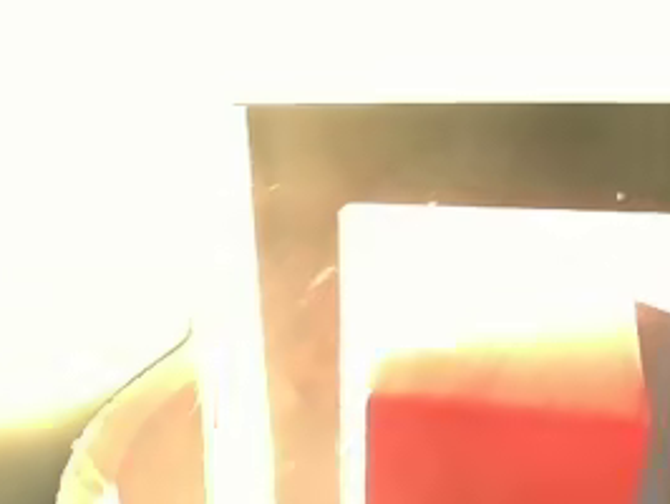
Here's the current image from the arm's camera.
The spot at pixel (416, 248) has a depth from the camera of 6.9 inches.
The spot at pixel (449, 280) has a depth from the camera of 7.0 inches.
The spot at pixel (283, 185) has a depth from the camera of 6.9 inches.
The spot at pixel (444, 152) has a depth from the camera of 6.6 inches.
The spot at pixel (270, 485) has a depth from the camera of 8.0 inches.
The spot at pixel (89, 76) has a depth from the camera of 6.8 inches.
